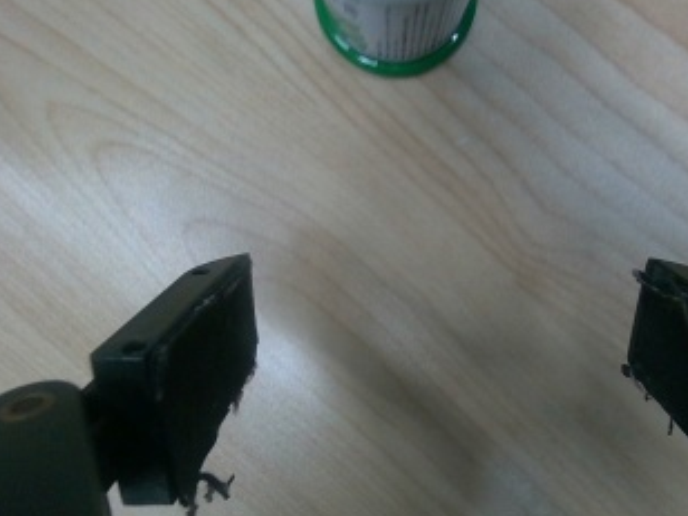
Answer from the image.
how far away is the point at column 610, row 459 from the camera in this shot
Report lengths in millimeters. About 120 mm.
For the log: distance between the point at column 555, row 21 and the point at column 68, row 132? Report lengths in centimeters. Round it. They're about 12 cm apart.
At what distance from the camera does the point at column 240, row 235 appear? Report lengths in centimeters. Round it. Roughly 13 cm from the viewpoint.
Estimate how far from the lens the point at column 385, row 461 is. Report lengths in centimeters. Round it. The point at column 385, row 461 sits about 12 cm away.
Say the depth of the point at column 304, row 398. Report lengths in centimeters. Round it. 13 cm from the camera.
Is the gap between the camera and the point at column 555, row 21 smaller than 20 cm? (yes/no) Yes
